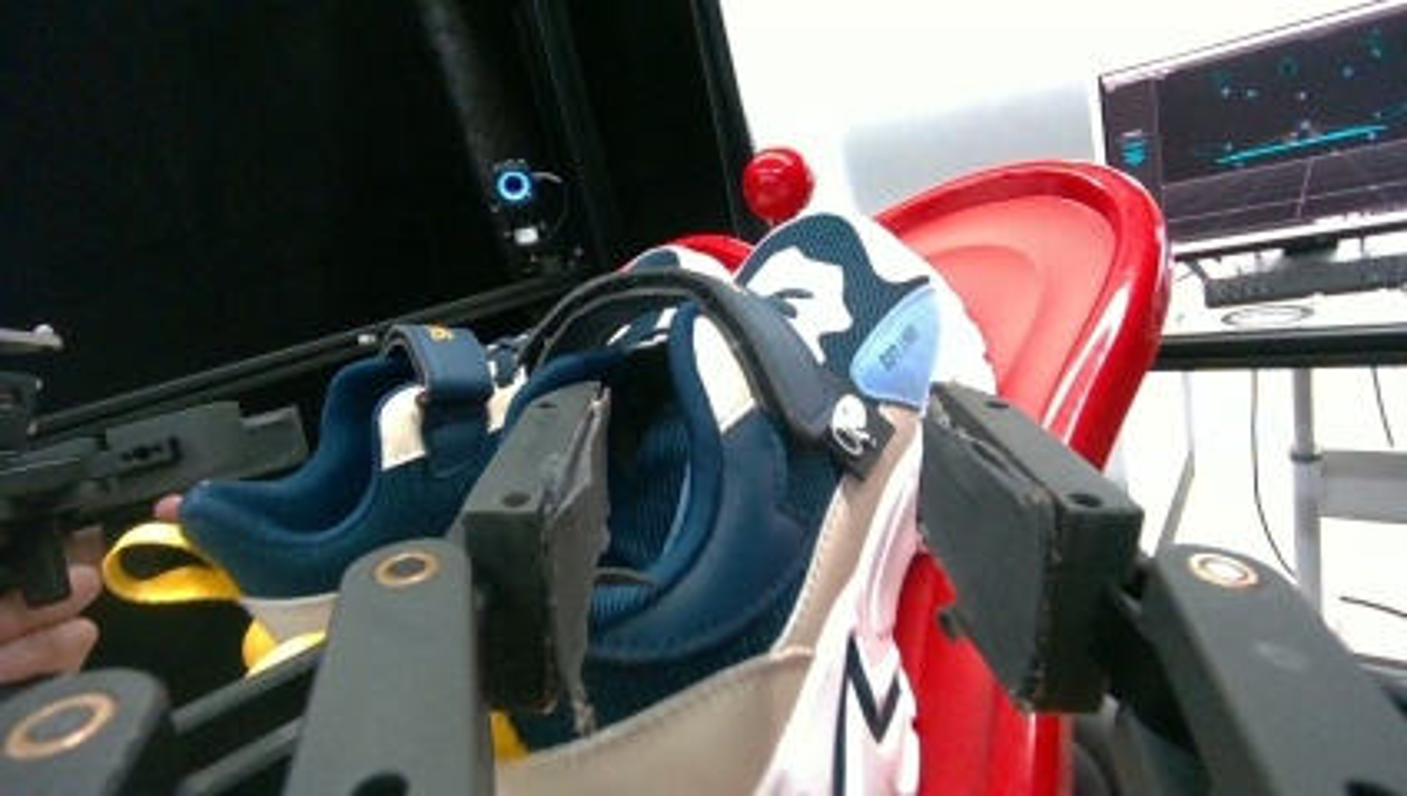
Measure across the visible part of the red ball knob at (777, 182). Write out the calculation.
Real size: about 2.9 cm
Endpoints: (744, 199), (806, 168)
Size in the image = sqrt((806 - 744)^2 + (199 - 168)^2) = 69 px
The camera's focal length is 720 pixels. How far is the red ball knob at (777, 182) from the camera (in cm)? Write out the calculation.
Distance from the camera = focal length * real size / size in the image = 720 * 2.9 / 69 = 30.3 cm
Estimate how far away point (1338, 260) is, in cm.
120.8
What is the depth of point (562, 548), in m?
0.075
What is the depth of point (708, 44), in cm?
133.7
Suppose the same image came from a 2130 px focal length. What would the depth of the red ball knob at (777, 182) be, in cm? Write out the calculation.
Distance from the camera = focal length * real size / size in the image = 2130 * 2.9 / 69 = 89.5 cm
